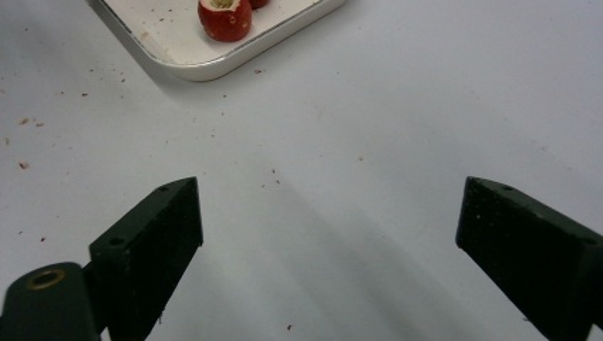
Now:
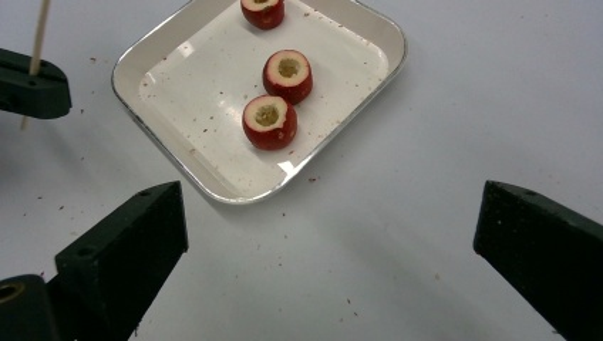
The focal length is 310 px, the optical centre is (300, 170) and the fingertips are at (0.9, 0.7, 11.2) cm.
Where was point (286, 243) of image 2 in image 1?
[222, 119]
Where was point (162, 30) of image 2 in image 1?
out of view
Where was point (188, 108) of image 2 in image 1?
[148, 0]
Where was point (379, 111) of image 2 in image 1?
[330, 26]
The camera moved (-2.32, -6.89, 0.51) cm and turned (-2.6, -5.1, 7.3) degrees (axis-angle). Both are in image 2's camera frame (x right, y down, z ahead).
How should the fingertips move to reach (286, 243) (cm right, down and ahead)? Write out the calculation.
Match in image 1: (222, 119)
Lens distortion: small
With the camera's turn undone = (222, 119) rotated by (2.6, 5.1, -7.3) degrees = (244, 114)
Disparity in y = 114 - 243 = -129 px
Pixels from centre = 114 - 170 = -56 px
Depth = (focal length * move down - pixels from centre * move ahead) / disparity = (310 * (-6.89) - (-56) * 0.51) / (-129) = (-2135.9 - (-28.56)) / (-129) = -2107.34 / (-129) = 16.3 cm
Right of the camera = (x - centre x) * depth / focal length = (286 - 300) * 16.3 / 310 = -0.7 cm
Down from the camera = (y - centre y) * depth / focal length = (243 - 170) * 16.3 / 310 = 3.8 cm
Offset = (right, down, depth) - fingertips = (-0.7, 3.8, 16.3) - (0.9, 0.7, 11.2) = (-1.6, 3.1, 5.1) cm
Between the fingers? no
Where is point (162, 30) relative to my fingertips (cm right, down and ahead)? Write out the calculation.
Match in image 1: out of view, so can't triangulate
Estimated depth: about 21.6 cm
Right of the camera = (x - centre x) * depth / focal length = (162 - 300) * 21.6 / 310 = -9.6 cm
Down from the camera = (y - centre y) * depth / focal length = (30 - 170) * 21.6 / 310 = -9.8 cm
Offset = (right, down, depth) - fingertips = (-9.6, -9.8, 21.6) - (0.9, 0.7, 11.2) = (-10.5, -10.5, 10.4) cm
Between the fingers? no
